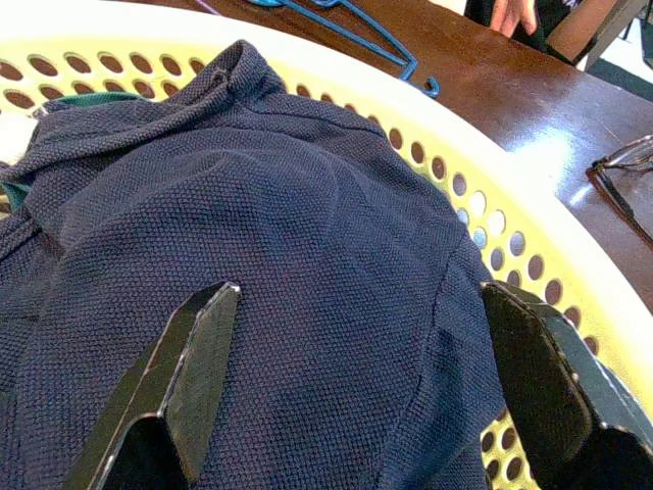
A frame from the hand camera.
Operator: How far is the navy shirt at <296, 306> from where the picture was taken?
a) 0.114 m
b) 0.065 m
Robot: a
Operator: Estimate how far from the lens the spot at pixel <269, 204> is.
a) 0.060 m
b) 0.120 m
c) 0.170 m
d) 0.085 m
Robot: b
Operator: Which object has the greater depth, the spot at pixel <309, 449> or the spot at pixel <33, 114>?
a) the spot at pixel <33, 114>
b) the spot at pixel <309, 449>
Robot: a
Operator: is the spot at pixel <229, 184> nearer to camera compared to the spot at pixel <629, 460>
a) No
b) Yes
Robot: a
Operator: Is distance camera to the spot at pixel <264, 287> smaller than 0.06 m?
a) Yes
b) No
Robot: b
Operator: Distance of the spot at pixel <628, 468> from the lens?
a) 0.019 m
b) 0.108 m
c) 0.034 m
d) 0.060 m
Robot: d
